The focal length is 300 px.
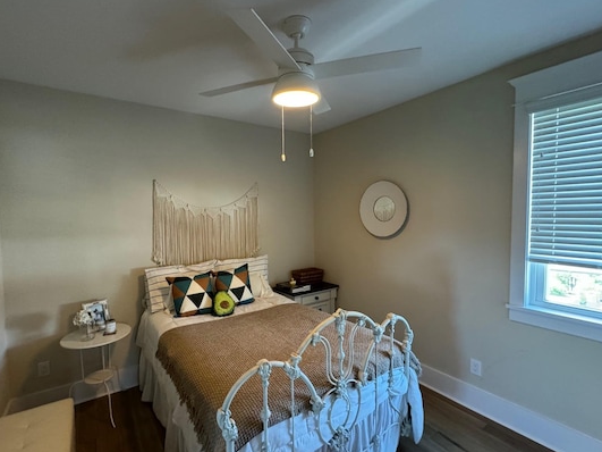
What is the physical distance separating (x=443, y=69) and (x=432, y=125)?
1.62 ft

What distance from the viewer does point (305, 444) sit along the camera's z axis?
1404 millimetres

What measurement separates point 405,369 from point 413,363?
0.13m

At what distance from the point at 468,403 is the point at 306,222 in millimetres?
2344

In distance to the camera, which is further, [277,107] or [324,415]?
[277,107]

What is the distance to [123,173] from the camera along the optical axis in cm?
250

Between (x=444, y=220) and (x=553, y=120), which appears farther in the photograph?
(x=444, y=220)

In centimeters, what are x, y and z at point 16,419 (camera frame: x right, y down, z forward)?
(-156, 106, 150)

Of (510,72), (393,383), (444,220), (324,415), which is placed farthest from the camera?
(444,220)

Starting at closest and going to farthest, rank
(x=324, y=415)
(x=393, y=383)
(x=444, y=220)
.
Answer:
(x=324, y=415), (x=393, y=383), (x=444, y=220)

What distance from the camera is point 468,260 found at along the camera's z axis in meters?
2.43

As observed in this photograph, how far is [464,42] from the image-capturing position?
187cm

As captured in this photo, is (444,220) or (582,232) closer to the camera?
(582,232)

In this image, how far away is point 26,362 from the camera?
213 centimetres

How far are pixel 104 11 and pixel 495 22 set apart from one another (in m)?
2.00

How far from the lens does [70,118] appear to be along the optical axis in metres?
2.26

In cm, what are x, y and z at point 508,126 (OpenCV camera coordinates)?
(141, -68, 221)

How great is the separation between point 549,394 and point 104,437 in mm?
2979

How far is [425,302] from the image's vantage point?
2.71 meters

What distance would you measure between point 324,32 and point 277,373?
185 centimetres

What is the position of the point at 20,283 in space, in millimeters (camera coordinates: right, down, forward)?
(-2119, 433, 2085)

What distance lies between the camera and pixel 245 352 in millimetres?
1757

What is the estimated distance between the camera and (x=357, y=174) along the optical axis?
10.7 feet
